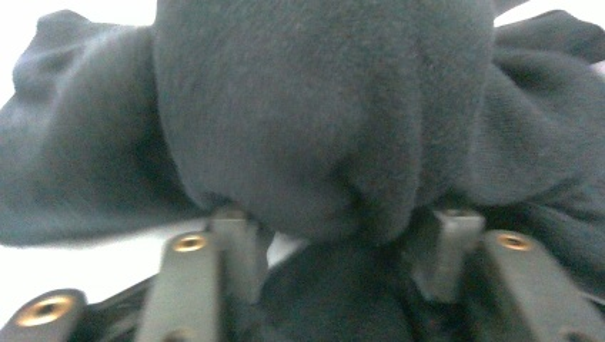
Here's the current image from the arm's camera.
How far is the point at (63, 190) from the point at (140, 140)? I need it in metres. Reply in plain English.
Between the point at (63, 190) and the point at (140, 140), the distance is 0.031 m.
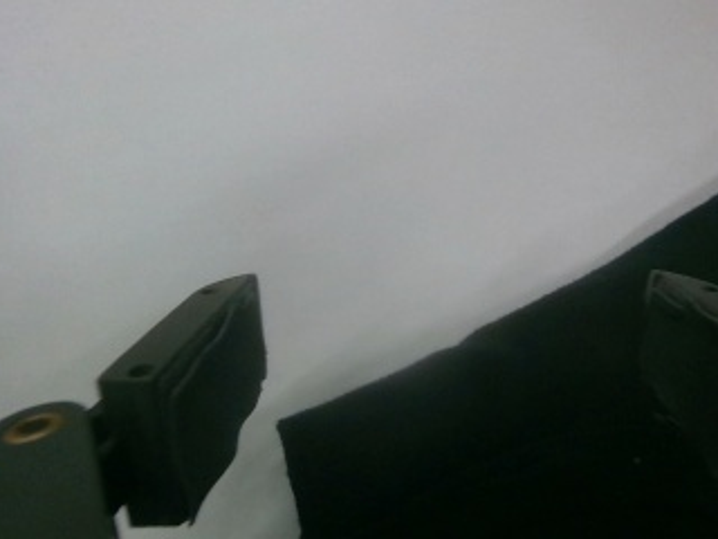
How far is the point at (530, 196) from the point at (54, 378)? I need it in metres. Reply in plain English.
Between the point at (530, 196) and the point at (54, 378), the distance is 0.149 m.
